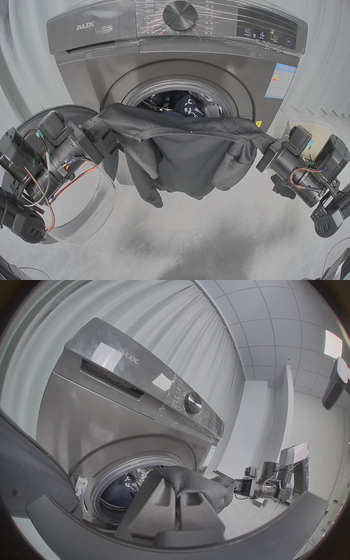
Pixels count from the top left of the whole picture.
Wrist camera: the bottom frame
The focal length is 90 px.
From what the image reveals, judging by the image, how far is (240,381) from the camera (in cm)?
212.4

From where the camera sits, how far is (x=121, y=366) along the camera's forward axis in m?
0.129

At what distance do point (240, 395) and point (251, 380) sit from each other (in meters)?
0.751

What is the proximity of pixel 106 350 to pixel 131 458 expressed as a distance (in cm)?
21.8

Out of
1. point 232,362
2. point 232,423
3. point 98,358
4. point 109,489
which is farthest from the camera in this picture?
point 232,423

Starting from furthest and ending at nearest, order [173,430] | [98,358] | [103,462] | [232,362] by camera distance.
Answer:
1. [232,362]
2. [173,430]
3. [103,462]
4. [98,358]

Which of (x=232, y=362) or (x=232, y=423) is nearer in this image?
(x=232, y=362)

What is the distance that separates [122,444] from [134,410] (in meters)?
0.076

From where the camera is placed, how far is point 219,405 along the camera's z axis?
1.499 metres

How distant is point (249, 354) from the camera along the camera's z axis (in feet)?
5.213

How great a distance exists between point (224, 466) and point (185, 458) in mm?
2412

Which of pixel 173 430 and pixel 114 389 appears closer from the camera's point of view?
pixel 114 389

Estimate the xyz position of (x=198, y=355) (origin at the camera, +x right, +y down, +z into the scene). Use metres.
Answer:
(0.287, -0.780, 1.005)

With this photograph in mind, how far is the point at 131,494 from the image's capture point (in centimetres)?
32.6

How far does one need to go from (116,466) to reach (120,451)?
0.130 feet

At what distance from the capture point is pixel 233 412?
6.627 ft

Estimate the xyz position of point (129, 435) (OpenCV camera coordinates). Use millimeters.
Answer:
(-90, 33, 175)

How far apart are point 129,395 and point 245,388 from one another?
125.43 inches

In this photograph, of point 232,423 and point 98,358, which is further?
point 232,423

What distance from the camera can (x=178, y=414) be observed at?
229mm

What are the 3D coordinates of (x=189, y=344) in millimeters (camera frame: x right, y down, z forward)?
(165, -858, 893)

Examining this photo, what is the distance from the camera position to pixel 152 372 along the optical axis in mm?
171

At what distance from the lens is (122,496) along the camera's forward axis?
0.300m
